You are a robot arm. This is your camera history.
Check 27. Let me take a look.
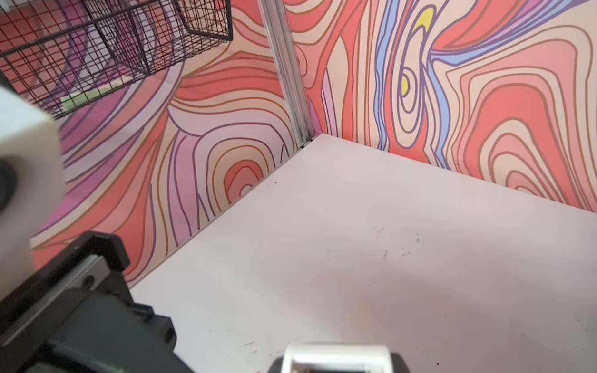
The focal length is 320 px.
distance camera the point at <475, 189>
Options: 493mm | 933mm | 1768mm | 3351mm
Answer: 493mm
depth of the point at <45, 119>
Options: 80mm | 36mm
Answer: 80mm
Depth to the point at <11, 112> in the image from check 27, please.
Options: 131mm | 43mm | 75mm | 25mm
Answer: 75mm
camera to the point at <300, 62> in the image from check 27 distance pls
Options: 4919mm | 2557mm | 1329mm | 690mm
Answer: 690mm
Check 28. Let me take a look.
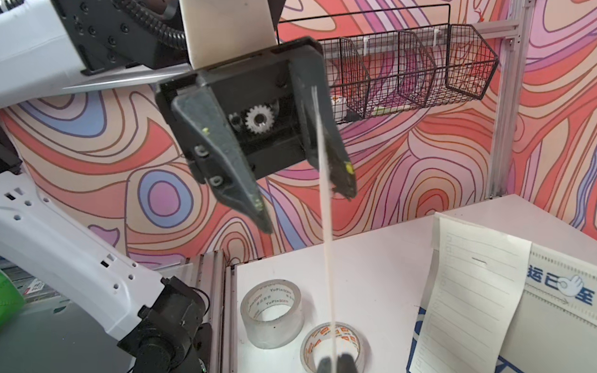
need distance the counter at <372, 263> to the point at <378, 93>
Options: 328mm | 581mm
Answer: 328mm
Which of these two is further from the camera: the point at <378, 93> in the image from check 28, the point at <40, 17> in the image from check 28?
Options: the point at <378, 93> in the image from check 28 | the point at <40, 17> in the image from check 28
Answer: the point at <378, 93> in the image from check 28
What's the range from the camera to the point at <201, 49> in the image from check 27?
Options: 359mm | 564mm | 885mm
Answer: 564mm
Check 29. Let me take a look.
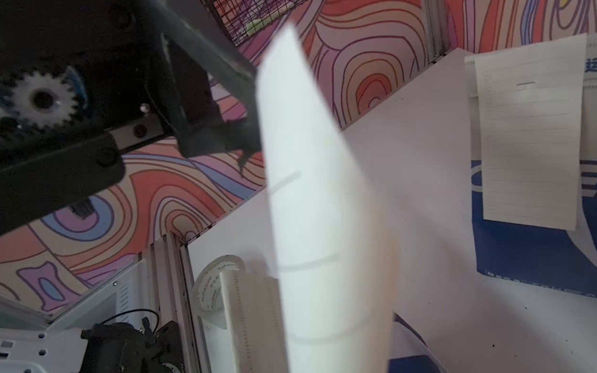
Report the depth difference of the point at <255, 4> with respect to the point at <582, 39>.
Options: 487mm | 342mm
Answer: 342mm
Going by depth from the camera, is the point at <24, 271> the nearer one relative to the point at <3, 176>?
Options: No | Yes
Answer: No
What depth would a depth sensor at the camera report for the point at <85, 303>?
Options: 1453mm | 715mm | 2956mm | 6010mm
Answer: 715mm
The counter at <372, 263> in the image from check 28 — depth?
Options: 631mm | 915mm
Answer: 631mm
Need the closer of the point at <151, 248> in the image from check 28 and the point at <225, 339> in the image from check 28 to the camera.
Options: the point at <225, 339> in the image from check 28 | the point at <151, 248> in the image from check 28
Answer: the point at <225, 339> in the image from check 28
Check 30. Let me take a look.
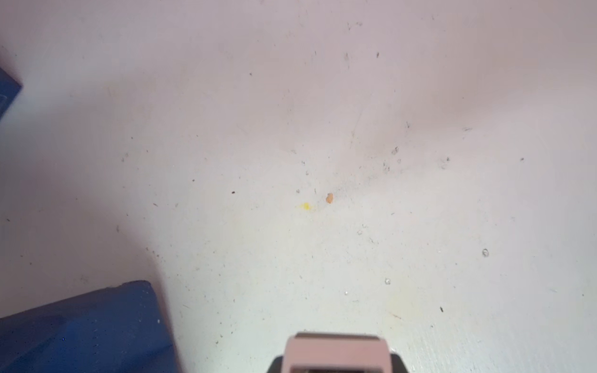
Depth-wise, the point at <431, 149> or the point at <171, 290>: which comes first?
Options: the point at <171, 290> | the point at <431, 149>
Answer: the point at <431, 149>
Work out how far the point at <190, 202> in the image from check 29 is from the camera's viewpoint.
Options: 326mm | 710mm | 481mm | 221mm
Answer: 710mm
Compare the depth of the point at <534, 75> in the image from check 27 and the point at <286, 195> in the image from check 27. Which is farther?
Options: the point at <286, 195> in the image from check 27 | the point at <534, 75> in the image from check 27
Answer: the point at <286, 195> in the image from check 27
